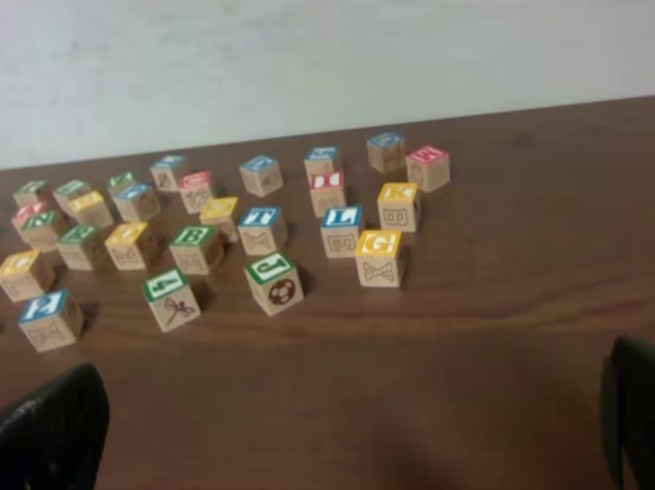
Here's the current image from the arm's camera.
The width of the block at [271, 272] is 3.5 cm.
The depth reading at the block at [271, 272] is 34.7 cm.
